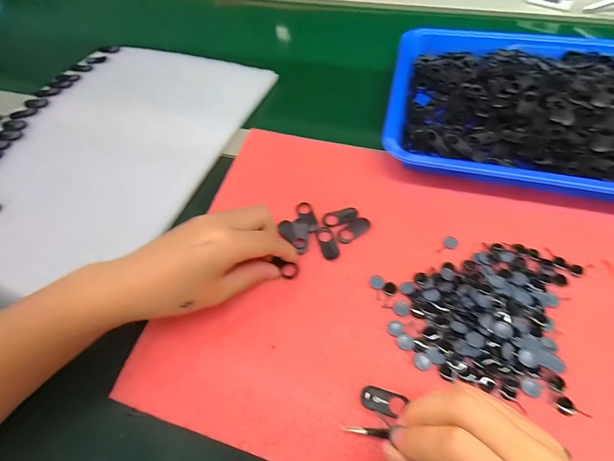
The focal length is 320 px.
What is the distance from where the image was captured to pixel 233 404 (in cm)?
21.3

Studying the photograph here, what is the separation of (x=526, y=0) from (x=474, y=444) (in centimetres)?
59.6

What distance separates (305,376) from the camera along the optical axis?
0.219 m

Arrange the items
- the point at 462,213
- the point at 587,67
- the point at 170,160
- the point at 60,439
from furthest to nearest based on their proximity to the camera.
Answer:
the point at 170,160 → the point at 587,67 → the point at 462,213 → the point at 60,439

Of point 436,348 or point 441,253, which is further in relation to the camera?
point 441,253

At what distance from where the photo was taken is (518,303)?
0.226 meters

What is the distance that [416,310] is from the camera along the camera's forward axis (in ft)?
0.768

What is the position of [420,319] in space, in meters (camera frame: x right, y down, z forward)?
(0.081, 0.064, 0.232)

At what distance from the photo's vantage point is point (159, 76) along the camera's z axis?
0.575 metres

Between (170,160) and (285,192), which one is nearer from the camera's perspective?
(285,192)

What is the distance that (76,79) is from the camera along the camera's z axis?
1.402 ft

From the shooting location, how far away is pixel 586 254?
0.250 m

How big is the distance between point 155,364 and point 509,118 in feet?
1.231

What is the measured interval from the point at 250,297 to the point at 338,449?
114mm

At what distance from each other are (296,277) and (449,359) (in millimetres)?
120

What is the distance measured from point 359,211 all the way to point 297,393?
15.0 centimetres

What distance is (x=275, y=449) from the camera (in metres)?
0.199

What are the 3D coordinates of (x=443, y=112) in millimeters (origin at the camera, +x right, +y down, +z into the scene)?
(145, -125, 341)

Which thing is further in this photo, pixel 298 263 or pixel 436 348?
pixel 298 263

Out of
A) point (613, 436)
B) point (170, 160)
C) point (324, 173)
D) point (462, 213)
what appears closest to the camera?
point (613, 436)

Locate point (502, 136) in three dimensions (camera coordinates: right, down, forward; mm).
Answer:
(185, -90, 307)

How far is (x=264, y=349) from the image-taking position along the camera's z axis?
229mm

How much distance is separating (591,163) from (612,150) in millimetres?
24
